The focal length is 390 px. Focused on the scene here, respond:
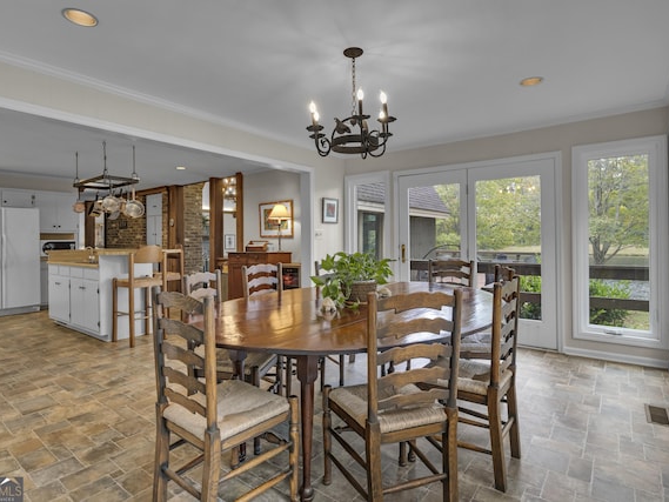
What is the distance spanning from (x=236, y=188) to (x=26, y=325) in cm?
367

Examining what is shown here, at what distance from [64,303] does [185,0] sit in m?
4.68

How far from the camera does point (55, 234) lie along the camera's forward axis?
7.22 metres

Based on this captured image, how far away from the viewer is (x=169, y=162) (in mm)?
5832

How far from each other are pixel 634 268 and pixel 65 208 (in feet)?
28.7

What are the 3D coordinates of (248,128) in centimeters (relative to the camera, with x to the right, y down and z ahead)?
(-94, -133, 427)

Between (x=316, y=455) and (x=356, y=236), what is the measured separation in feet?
12.7

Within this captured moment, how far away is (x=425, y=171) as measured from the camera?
5039 mm

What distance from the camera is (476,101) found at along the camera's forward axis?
142 inches

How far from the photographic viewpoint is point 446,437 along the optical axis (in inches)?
65.8

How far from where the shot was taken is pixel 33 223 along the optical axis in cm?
656

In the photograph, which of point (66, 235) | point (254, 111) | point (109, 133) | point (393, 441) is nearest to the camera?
point (393, 441)

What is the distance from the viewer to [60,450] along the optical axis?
7.25 ft

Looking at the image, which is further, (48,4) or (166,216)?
(166,216)

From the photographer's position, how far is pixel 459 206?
482 centimetres

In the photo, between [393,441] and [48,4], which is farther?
[48,4]

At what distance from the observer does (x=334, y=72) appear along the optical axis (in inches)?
115

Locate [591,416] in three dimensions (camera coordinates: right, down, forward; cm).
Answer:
(173, 111, 269)

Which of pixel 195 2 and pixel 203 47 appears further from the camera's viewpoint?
pixel 203 47

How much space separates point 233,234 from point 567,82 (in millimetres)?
7381

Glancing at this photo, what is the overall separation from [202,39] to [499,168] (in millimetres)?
3435

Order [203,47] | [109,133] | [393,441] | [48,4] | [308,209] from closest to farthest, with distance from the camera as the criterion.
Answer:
[393,441]
[48,4]
[203,47]
[109,133]
[308,209]

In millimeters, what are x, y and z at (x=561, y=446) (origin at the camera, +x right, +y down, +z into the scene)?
(1308, 1127, 2309)
